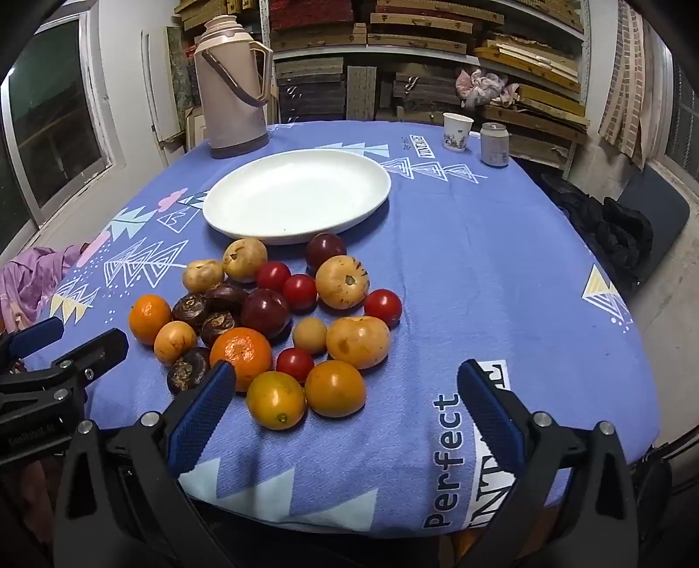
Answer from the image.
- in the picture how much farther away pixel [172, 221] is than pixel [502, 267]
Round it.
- 10 centimeters.
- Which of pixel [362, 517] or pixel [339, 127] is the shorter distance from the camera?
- Pixel [362, 517].
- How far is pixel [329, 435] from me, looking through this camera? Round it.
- 16 centimeters.
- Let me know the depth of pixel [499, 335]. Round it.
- 20 centimeters.
